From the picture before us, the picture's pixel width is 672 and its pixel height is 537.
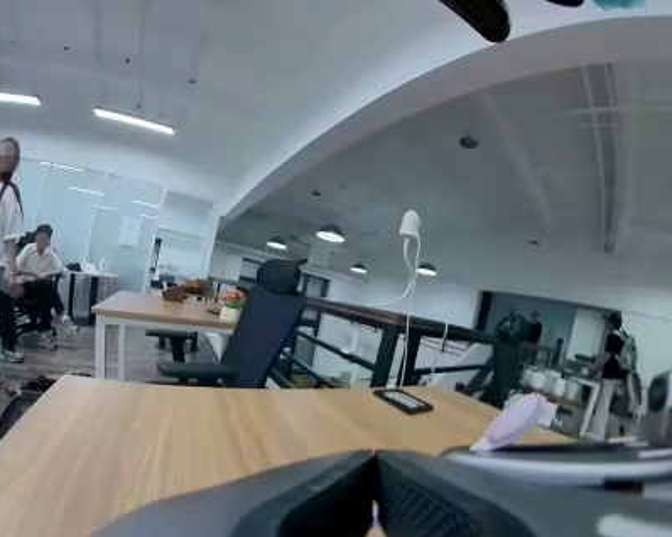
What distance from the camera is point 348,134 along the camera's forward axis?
1687 mm

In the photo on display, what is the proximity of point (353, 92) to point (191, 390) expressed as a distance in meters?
1.910

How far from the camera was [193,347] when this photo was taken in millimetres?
2851

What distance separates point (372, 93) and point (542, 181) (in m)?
3.119

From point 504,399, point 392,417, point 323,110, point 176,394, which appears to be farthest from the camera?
point 323,110

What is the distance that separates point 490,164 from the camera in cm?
311.7

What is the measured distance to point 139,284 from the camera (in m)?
3.650

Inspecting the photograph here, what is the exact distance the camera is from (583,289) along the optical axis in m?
3.514

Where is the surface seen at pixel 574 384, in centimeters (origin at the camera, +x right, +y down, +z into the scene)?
(138.1, 60.8, 99.5)

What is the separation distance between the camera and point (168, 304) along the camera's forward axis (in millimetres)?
1576

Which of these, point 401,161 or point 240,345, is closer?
point 240,345

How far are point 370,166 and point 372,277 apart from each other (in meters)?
2.587

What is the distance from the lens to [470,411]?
2.033 feet

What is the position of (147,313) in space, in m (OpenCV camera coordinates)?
(-0.958, 0.187, 1.147)

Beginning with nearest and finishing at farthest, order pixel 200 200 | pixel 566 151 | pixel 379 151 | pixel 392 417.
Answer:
pixel 392 417
pixel 566 151
pixel 379 151
pixel 200 200

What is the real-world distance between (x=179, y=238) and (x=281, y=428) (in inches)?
183.67

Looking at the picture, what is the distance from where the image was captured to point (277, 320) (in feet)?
3.329

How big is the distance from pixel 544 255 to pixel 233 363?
542.5cm

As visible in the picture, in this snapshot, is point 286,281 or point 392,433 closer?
point 392,433

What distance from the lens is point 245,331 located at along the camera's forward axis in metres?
1.132

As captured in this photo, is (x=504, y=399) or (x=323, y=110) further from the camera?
(x=323, y=110)

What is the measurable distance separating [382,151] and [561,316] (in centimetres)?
454.0

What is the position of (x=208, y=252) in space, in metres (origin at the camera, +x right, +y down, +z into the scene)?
(-2.191, -0.327, 4.287)
